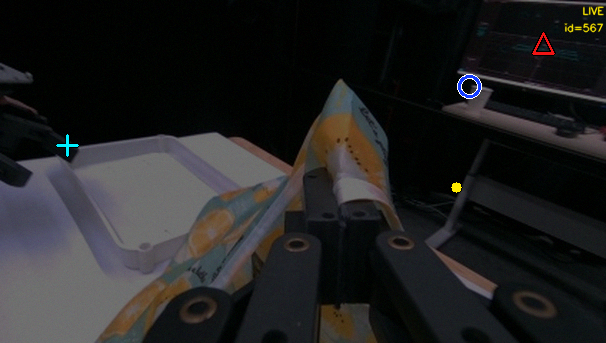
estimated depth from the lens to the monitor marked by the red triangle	4 ft.
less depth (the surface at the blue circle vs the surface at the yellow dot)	The surface at the blue circle.
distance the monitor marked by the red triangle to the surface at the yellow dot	3 ft.
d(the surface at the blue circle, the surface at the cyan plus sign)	5 ft.
